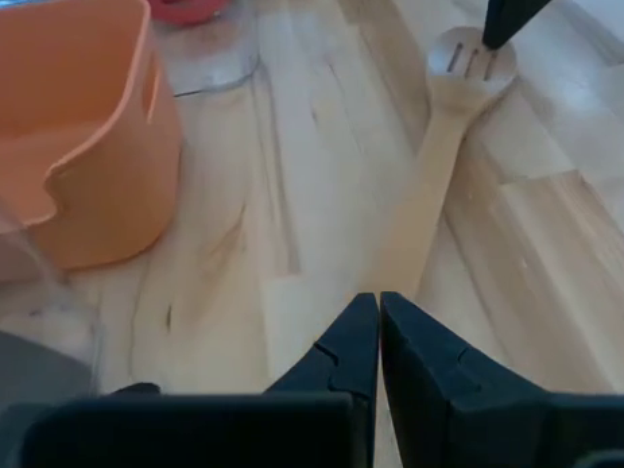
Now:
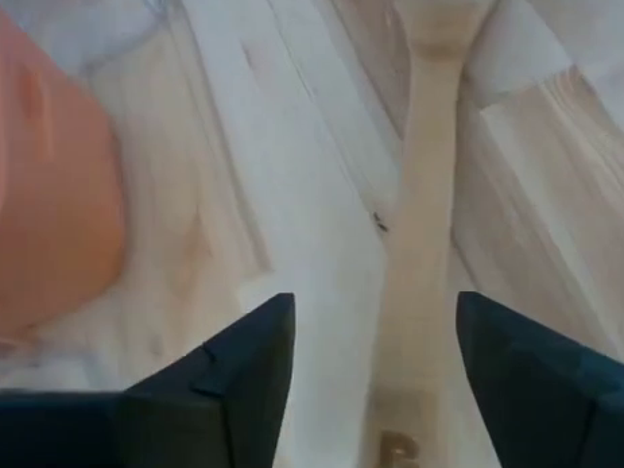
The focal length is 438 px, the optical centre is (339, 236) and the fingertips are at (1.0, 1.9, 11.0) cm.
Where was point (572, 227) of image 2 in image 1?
[574, 282]
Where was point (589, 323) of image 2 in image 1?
[588, 362]
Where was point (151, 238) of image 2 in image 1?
[191, 228]
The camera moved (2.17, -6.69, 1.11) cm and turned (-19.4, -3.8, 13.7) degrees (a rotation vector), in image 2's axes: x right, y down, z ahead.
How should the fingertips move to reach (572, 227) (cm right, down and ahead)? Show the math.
Match in image 1: (574, 282)
Lens distortion: small
With the camera's turn undone = (574, 282) rotated by (19.4, 3.8, -13.7) degrees = (611, 65)
Disparity in y = 65 − 227 = -162 px
Pixels from centre = 65 − 236 = -171 px
Depth = (focal length × move down − pixels from centre × move ahead) / disparity = (438 × (-6.69) − (-171) × 1.11) / (-162) = (-2930.22 − (-189.81)) / (-162) = -2740.41 / (-162) = 16.9 cm
Right of the camera = (x − centre x) × depth / focal length = (572 − 339) × 16.9 / 438 = 9.0 cm
Down from the camera = (y − centre y) × depth / focal length = (227 − 236) × 16.9 / 438 = -0.3 cm
From the fingertips = (right, down, depth) − fingertips = (9.0, -0.3, 16.9) − (1.0, 1.9, 11.0) = (8.0, -2.2, 5.9) cm
Would closing now pinch that exact spot? no
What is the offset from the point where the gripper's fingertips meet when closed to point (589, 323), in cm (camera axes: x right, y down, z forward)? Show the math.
Match in image 1: (588, 362)
Lens distortion: small
With the camera's turn undone = (588, 362) rotated by (19.4, 3.8, -13.7) degrees = (629, 147)
Disparity in y = 147 − 323 = -176 px
Pixels from centre = 147 − 236 = -89 px
Depth = (focal length × move down − pixels from centre × move ahead) / disparity = (438 × (-6.69) − (-89) × 1.11) / (-176) = (-2930.22 − (-98.79)) / (-176) = -2831.43 / (-176) = 16.1 cm
Right of the camera = (x − centre x) × depth / focal length = (589 − 339) × 16.1 / 438 = 9.2 cm
Down from the camera = (y − centre y) × depth / focal length = (323 − 236) × 16.1 / 438 = 3.2 cm
From the fingertips = (right, down, depth) − fingertips = (9.2, 3.2, 16.1) − (1.0, 1.9, 11.0) = (8.2, 1.3, 5.1) cm
Would closing now pinch that exact spot? no
